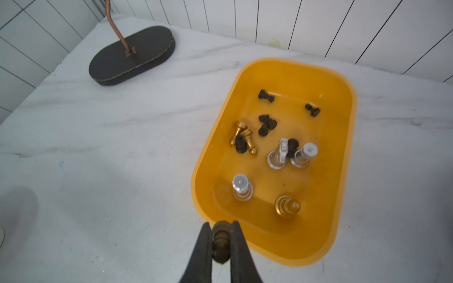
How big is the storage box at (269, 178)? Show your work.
Actual size: about 24.7 cm
Endpoints: (255, 251), (293, 61)
Size in the image = sqrt((293 - 255)^2 + (251 - 61)^2) = 194 px
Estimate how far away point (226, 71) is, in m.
0.345
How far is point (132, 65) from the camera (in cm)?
36.5
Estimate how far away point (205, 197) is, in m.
0.216
